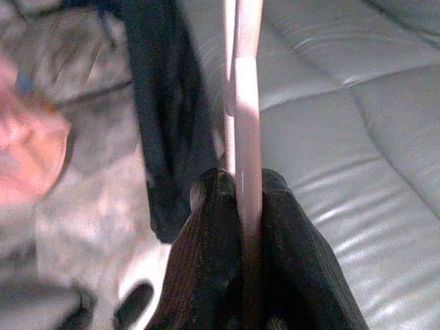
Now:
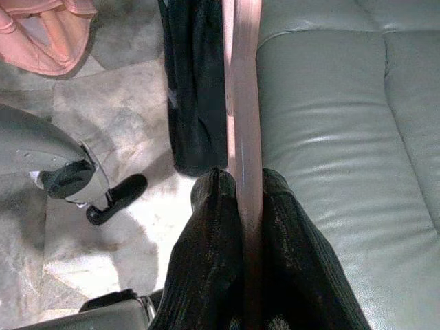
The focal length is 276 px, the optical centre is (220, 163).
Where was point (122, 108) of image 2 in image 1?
[108, 213]
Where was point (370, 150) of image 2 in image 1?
[386, 210]
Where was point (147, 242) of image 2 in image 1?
out of view
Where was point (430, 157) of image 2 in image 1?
out of view
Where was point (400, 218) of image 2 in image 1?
out of view
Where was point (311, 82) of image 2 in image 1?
[302, 156]
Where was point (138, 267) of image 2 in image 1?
out of view
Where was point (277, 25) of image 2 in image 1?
hidden
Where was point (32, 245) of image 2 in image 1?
out of view
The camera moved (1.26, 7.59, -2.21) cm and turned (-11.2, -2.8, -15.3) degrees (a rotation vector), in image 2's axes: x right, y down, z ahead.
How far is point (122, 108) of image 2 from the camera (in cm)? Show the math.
In image 1: (108, 213)
Lens distortion: small
With the camera's turn undone = (108, 213) rotated by (11.2, 2.8, 15.3) degrees = (122, 130)
Disparity in y = 130 - 108 = 22 px
Pixels from centre = 130 - 163 = -33 px
Depth = (focal length * move down - pixels from centre * move ahead) / disparity = (276 * 7.59 - (-33) * (-2.21)) / 22 = (2094.84 - 72.93) / 22 = 2021.91 / 22 = 91.9 cm
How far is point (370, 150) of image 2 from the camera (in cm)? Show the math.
In image 1: (386, 210)
Lens distortion: small
With the camera's turn undone = (386, 210) rotated by (11.2, 2.8, 15.3) degrees = (388, 201)
Disparity in y = 201 - 150 = 51 px
Pixels from centre = 201 - 163 = 38 px
Depth = (focal length * move down - pixels from centre * move ahead) / disparity = (276 * 7.59 - 38 * (-2.21)) / 51 = (2094.84 - (-83.98)) / 51 = 2178.82 / 51 = 42.7 cm
